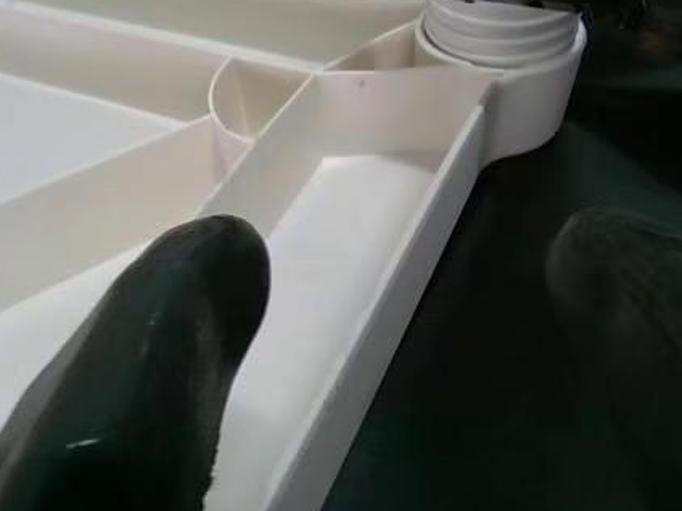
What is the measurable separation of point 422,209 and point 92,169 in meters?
0.087

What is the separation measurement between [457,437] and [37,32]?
7.68 inches

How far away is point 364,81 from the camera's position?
0.604ft

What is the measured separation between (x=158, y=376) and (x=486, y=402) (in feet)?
0.338

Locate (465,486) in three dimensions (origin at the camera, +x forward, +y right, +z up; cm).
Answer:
(14.0, 2.6, -4.8)

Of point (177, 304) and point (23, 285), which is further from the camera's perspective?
point (23, 285)

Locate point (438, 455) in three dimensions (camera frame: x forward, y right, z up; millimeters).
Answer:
(145, 21, -43)

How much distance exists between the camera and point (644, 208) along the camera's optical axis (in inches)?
7.43

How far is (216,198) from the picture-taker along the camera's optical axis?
0.506ft

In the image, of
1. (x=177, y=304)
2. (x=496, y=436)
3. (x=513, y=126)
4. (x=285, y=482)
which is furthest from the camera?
(x=513, y=126)

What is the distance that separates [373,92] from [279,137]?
0.104 feet

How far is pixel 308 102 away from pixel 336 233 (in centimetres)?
3.9

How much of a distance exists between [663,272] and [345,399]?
7.0 cm

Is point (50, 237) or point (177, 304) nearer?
point (177, 304)

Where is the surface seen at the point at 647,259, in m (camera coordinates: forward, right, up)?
(0.078, 0.037, 0.000)

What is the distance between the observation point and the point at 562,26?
0.171 m

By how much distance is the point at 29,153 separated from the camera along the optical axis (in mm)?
211

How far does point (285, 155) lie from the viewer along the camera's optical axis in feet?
0.592

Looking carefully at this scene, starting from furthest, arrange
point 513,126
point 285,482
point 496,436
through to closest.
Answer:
point 513,126
point 496,436
point 285,482

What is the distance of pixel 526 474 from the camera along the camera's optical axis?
139mm

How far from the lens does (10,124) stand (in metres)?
0.223

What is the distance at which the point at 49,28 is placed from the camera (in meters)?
0.222

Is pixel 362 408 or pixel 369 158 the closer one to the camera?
pixel 362 408
